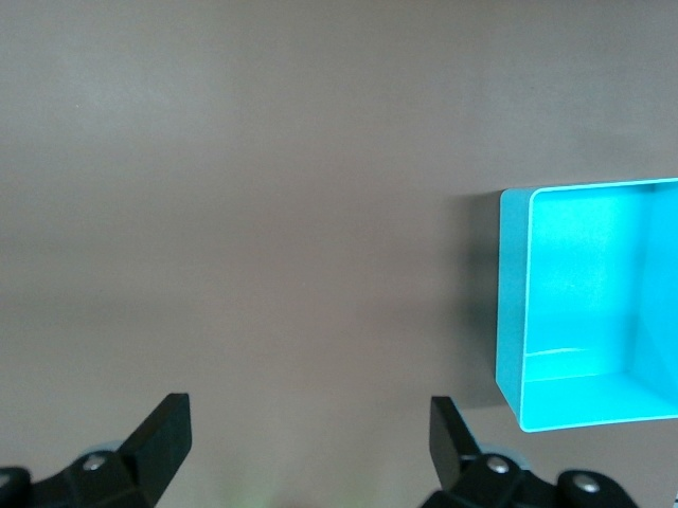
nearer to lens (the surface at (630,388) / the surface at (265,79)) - The surface at (265,79)
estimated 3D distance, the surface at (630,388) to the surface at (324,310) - 46.4cm
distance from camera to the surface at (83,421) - 61.4cm
